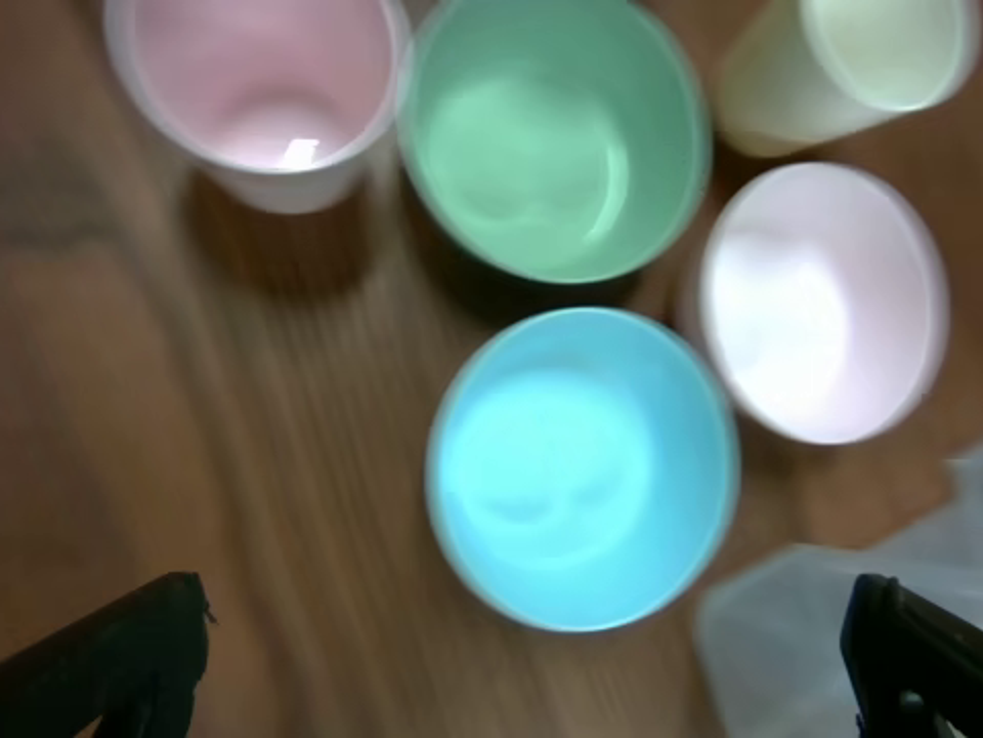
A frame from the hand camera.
Test: the blue bowl seen at (584, 439) width greater than 57 millimeters? -> Yes
Quick one: depth of the blue bowl seen at (584, 439)? No need to be exact. Answer in a sentence. -> Judging by eye, the blue bowl seen at (584, 439) is 290 millimeters from the camera.
What's the range from the camera to the mint green bowl seen at (553, 124)? No need to be exact. Answer in a sentence. -> The z-distance from the camera to the mint green bowl seen at (553, 124) is 297 millimeters.
